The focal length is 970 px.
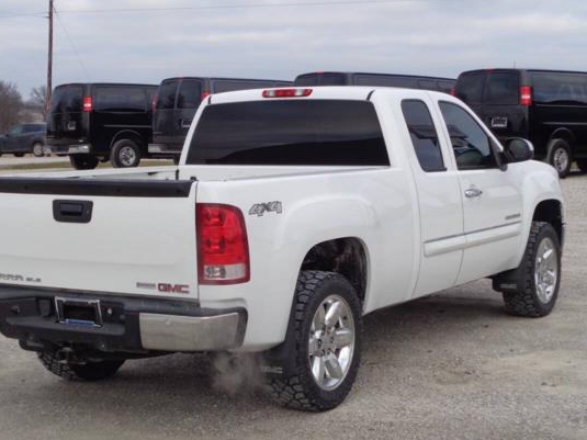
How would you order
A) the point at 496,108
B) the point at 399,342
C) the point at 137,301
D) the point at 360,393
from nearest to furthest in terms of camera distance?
the point at 137,301, the point at 360,393, the point at 399,342, the point at 496,108

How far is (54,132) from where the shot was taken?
23.3 metres

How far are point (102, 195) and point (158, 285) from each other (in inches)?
22.4

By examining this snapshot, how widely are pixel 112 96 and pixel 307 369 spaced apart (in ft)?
60.7

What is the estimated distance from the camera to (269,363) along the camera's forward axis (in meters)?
5.43

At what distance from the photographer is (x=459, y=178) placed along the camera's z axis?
708 cm

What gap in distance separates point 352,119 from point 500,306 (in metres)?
2.90

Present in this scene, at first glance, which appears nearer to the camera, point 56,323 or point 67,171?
point 56,323

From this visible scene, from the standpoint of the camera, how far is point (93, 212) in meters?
5.13

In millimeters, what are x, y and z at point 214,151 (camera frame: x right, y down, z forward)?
(-589, -507, 7220)

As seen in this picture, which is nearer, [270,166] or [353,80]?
[270,166]

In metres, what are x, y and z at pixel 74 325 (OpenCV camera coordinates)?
(-1.19, 0.57, 5.23)

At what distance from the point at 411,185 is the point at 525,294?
6.86 feet

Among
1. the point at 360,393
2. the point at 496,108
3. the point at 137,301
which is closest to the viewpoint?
the point at 137,301

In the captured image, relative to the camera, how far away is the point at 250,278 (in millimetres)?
5039

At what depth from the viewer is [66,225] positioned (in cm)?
523

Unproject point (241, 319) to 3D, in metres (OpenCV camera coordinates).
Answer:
(-0.27, 0.52, 5.01)

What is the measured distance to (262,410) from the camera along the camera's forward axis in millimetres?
5827

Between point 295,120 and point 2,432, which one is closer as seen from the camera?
point 2,432

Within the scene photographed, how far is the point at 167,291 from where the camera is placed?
5000 mm

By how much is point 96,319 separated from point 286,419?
4.23 feet

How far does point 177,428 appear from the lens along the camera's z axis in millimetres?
5557

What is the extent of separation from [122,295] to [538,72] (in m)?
15.1
